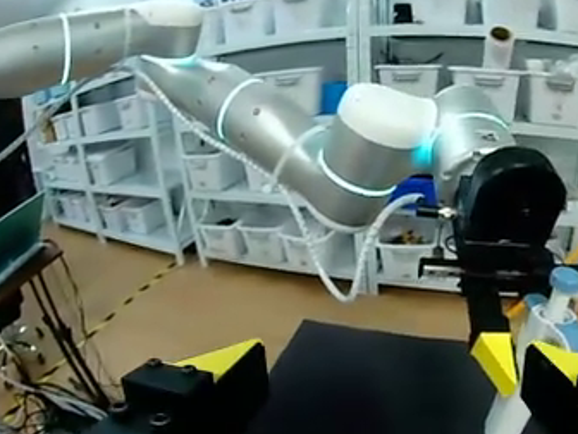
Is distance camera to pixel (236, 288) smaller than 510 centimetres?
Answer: Yes
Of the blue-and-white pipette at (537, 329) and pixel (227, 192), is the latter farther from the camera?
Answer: Yes
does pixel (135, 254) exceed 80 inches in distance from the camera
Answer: Yes
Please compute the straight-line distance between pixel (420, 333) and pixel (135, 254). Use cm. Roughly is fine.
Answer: 233
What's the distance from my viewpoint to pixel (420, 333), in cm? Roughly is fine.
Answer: 156
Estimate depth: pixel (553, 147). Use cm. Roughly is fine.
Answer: 162
